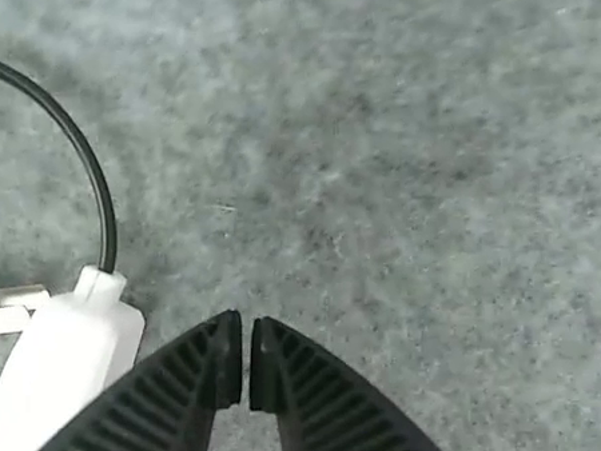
From this vantage point, how far off is the outlet socket at (x=56, y=383), in centimeters? -> 13.0 cm
How much distance separates the camera from the point at (x=544, y=179), in centimeters? -> 15.6 cm
The point at (x=271, y=194) closer than 7 cm to the lens? Yes or no? -> no
In this picture, how far from the camera is the point at (x=565, y=290), in centimeters? -> 15.8 cm
Estimate the real-world distance between the point at (x=565, y=290) and the outlet socket at (x=56, y=383). [centimeters] -> 12.6 cm
